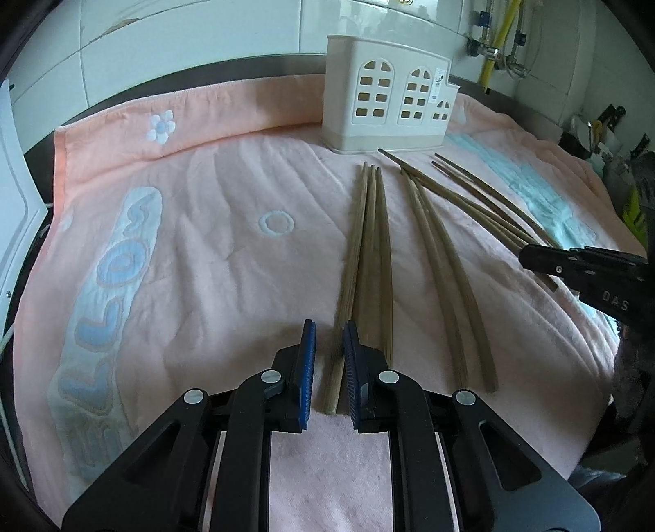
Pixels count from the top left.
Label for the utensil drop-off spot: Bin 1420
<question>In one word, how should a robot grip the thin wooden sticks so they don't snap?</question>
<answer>Gently</answer>
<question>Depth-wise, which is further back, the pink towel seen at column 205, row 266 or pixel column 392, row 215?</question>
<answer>pixel column 392, row 215</answer>
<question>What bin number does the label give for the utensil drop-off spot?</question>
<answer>The label gives bin number 1420.</answer>
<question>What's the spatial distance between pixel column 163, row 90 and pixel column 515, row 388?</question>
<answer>around 0.466m</answer>
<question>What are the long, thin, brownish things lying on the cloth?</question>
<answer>Wooden chopsticks</answer>
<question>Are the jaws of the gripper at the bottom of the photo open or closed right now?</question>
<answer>The gripper is open, with a gap between its two jaws.</answer>
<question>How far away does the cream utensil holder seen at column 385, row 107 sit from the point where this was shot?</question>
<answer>around 0.245m</answer>
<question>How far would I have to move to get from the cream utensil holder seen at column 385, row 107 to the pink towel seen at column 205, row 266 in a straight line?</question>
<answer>around 0.252m</answer>
